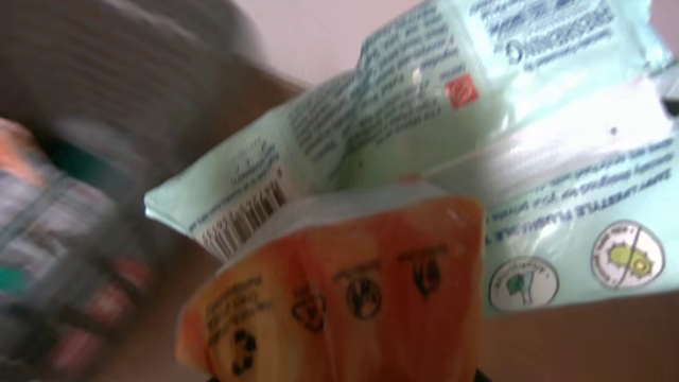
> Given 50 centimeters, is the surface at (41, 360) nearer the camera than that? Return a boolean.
true
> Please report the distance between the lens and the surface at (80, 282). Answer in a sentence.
The camera sees the surface at (80, 282) at a depth of 37.3 centimeters.
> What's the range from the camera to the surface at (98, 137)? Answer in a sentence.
From the viewpoint of this photo, the surface at (98, 137) is 45.8 centimeters away.
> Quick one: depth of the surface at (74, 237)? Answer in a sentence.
In this image, the depth of the surface at (74, 237) is roughly 38.9 centimeters.
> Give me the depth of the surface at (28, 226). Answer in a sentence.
The camera sees the surface at (28, 226) at a depth of 38.1 centimeters.
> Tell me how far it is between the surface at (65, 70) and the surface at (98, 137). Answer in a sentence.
A string stretched from the surface at (65, 70) to the surface at (98, 137) would measure 9.5 centimeters.
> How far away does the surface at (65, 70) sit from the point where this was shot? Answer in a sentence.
The surface at (65, 70) appears at a camera distance of 39.1 centimeters.
